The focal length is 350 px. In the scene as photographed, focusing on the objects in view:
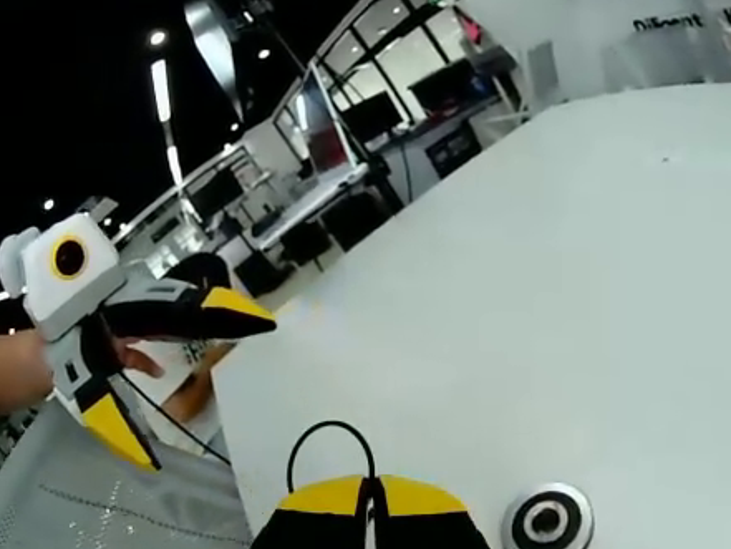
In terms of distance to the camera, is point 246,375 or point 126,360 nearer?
point 126,360

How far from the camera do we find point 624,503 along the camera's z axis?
0.10 m

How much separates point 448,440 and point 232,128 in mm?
5015

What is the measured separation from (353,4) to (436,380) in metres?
4.06

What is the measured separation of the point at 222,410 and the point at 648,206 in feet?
1.77

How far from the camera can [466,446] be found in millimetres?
185

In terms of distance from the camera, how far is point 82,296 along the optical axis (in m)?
0.18

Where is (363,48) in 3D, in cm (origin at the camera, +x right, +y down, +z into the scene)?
(-3.1, -269.2, 356.2)

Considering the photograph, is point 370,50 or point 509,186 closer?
point 509,186

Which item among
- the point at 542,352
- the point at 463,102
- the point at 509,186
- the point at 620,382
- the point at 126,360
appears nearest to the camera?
the point at 620,382

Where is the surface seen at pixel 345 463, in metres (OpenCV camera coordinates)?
(-0.015, 0.133, 0.222)

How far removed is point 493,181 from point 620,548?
57.4cm

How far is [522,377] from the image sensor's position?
20.6 centimetres

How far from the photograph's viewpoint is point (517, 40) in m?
1.84

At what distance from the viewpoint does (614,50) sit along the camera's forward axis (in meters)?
1.41

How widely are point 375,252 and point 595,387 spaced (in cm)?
43.6

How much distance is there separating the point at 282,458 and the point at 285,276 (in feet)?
10.42

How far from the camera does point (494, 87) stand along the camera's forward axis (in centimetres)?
210.6

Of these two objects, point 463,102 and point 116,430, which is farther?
point 463,102

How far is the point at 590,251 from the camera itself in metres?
0.27

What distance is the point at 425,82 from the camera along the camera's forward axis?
9.450 ft

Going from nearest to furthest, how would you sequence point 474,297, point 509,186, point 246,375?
1. point 474,297
2. point 246,375
3. point 509,186

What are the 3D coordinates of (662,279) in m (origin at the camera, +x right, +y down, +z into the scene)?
(0.220, -0.002, 0.192)
